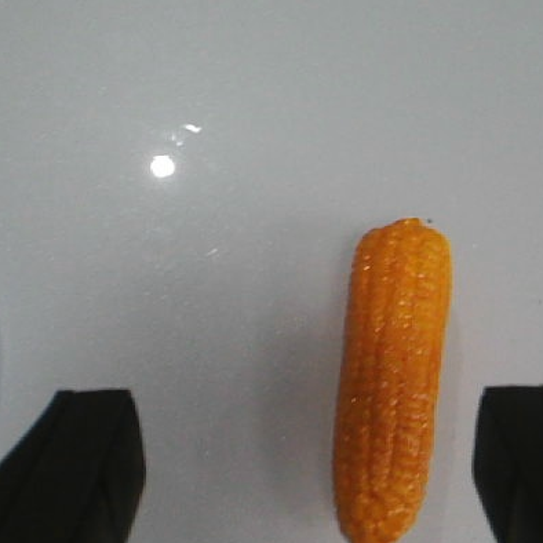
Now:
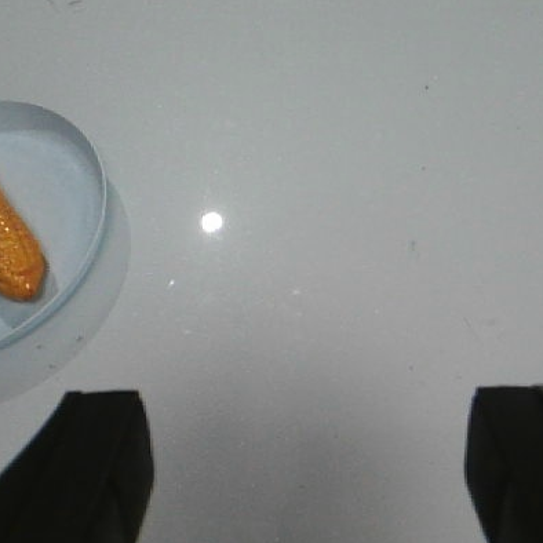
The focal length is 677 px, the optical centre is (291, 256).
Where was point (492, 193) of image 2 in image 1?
hidden
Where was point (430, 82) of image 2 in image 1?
[433, 214]
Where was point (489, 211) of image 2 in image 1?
hidden
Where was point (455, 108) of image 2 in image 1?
[460, 258]
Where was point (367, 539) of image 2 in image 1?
out of view
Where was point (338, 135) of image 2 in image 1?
[304, 274]
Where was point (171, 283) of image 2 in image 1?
hidden
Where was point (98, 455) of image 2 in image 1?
on the gripper
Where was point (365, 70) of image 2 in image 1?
[351, 183]
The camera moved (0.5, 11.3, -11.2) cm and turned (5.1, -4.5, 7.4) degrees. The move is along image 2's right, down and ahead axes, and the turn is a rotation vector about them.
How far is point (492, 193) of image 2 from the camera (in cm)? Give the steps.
In image 1: hidden, so can't triangulate
Estimated depth ≈ 40.4 cm
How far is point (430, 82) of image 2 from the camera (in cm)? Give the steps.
In image 1: (433, 214)
Lens distortion: small
Without the rotation = (433, 214) rotated by (-5.1, 4.5, -7.4) degrees = (486, 252)
Parallax in y = 252 - 82 = 170 px
Pixels from centre = 252 - 256 = -4 px
Depth = (focal length * move down - pixels from centre * move ahead) / parallax = (677 * 11.3 - (-4) * (-11.2)) / 170 = (7650.1 - 44.8) / 170 = 7605.3 / 170 = 44.7 cm
